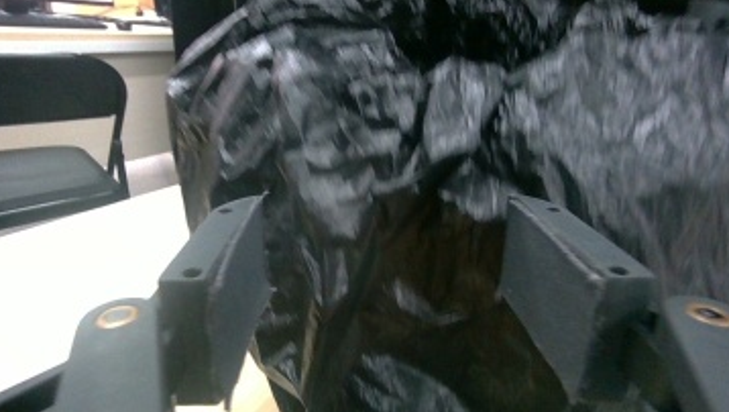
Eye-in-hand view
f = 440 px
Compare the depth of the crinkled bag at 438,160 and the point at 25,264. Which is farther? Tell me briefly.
The point at 25,264, I'd say.
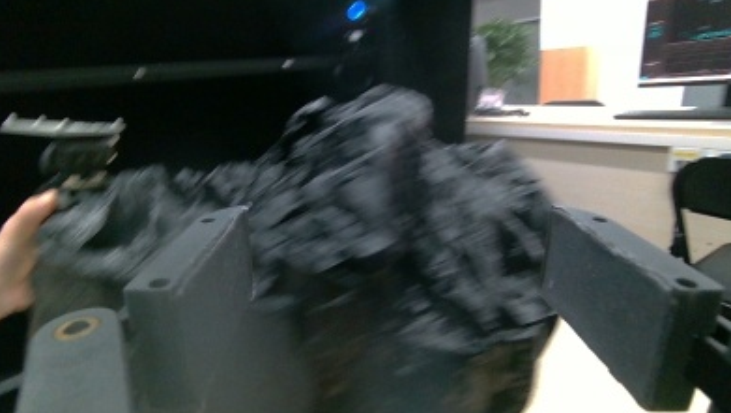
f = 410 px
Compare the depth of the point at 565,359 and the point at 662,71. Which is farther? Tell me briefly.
The point at 662,71, I'd say.
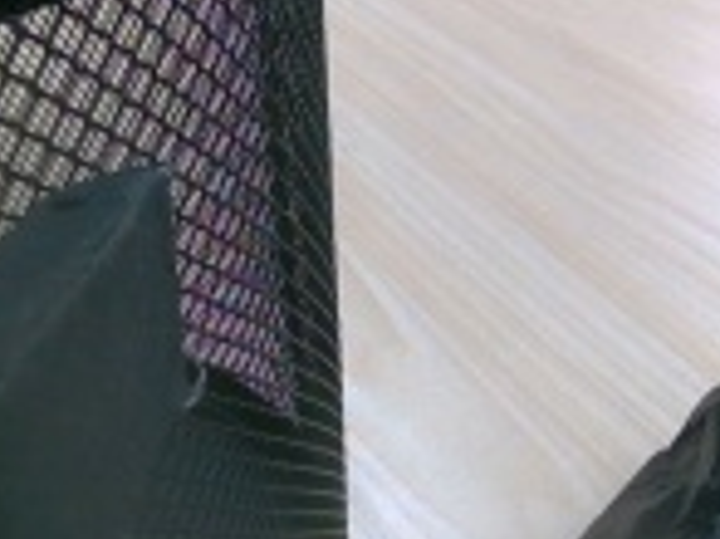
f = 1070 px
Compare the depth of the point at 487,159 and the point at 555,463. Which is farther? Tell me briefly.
The point at 487,159, I'd say.
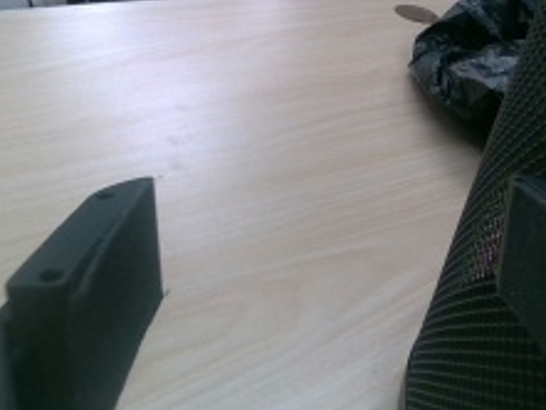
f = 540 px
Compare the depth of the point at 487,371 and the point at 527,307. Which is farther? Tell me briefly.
The point at 487,371, I'd say.
